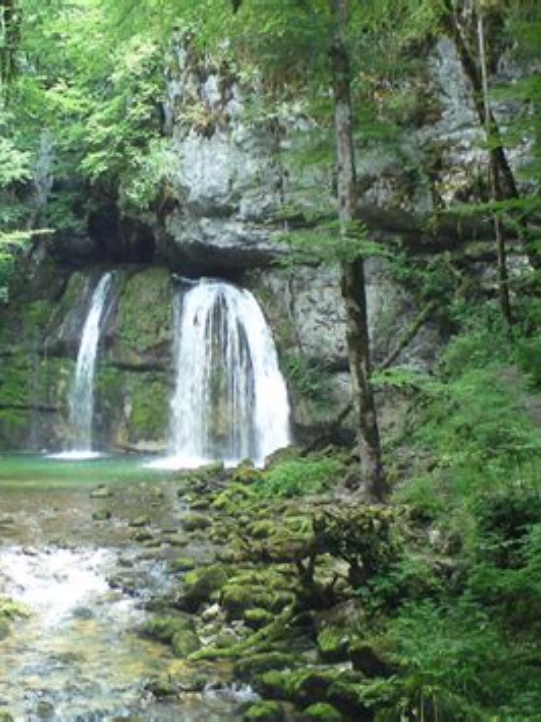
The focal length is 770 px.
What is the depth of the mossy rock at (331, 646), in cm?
591.2
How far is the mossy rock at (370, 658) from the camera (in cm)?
539.1
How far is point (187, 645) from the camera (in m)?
6.80
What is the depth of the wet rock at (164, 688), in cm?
601.2
